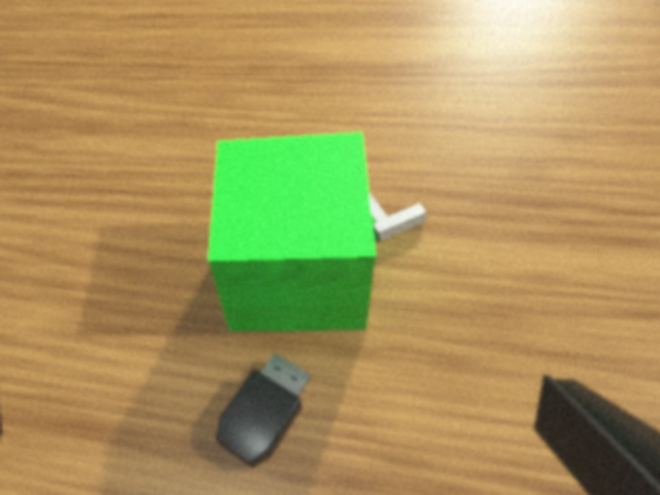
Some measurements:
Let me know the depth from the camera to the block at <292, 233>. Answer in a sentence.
I'd estimate 7.1 inches.
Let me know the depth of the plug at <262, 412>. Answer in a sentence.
I'd estimate 7.4 inches.
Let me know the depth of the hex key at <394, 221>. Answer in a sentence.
I'd estimate 9.2 inches.
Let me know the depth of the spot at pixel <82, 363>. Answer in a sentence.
I'd estimate 8.1 inches.
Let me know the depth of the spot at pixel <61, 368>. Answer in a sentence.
I'd estimate 8.0 inches.
